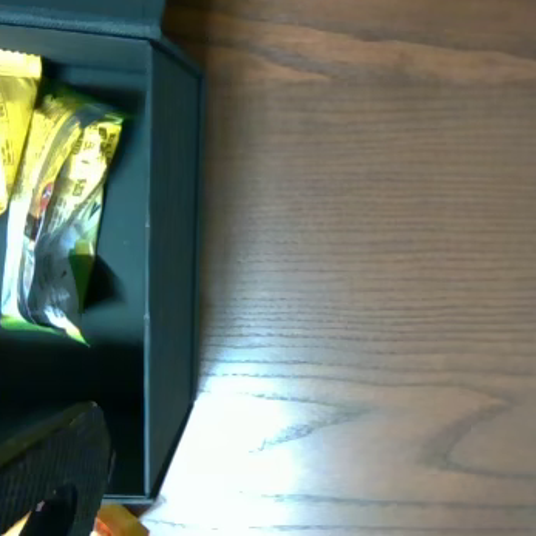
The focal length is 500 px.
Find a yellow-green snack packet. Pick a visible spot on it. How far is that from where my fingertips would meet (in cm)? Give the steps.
Where the fingertips would meet: at (341, 440), depth ≈ 9.5 cm
Yellow-green snack packet: at (57, 198), depth ≈ 22.1 cm
Ahead = object depth − fingertip depth = 22.1 − 9.5 = 12.6 cm
Right of the fingertips ≈ -12.6 cm
Down from the fingertips ≈ -6.0 cm
Straight-line distance = √(ahead² + right² + down²) = √(12.6² + (-12.6)² + (-6.0)²) = 18.8 cm
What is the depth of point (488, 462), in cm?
30.5
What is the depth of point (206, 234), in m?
0.262
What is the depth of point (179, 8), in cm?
23.8
